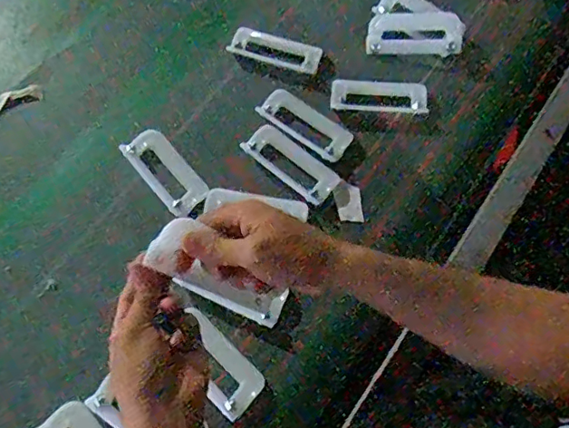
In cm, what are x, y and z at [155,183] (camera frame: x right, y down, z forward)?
(-15.6, -3.7, 63.1)

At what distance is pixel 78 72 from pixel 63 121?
7.4cm

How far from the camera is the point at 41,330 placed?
596mm

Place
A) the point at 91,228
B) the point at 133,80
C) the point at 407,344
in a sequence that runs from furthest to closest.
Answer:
the point at 133,80
the point at 91,228
the point at 407,344

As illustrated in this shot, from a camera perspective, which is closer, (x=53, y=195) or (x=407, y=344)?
(x=407, y=344)

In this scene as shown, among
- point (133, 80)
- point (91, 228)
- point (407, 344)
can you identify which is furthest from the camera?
point (133, 80)

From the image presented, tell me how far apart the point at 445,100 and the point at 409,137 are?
71 millimetres

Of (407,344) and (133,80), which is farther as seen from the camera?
(133,80)

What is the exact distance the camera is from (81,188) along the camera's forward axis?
0.649 m

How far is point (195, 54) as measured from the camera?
27.43 inches

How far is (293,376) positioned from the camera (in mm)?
546

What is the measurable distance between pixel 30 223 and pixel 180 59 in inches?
11.16

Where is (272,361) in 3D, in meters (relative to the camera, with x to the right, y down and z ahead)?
(-0.013, 0.156, 0.554)

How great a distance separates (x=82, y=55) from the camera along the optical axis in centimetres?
70.7

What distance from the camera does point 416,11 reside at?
70.5 cm

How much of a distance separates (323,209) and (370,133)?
116mm

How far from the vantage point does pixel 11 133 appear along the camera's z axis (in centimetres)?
66.9

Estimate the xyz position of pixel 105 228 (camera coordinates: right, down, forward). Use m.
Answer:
(-0.216, 0.018, 0.632)

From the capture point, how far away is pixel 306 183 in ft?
2.069

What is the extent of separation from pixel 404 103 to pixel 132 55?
14.44 inches

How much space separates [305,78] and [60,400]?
47.5cm

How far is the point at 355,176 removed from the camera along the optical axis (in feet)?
2.087

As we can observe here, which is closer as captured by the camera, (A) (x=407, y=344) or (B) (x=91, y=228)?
(A) (x=407, y=344)
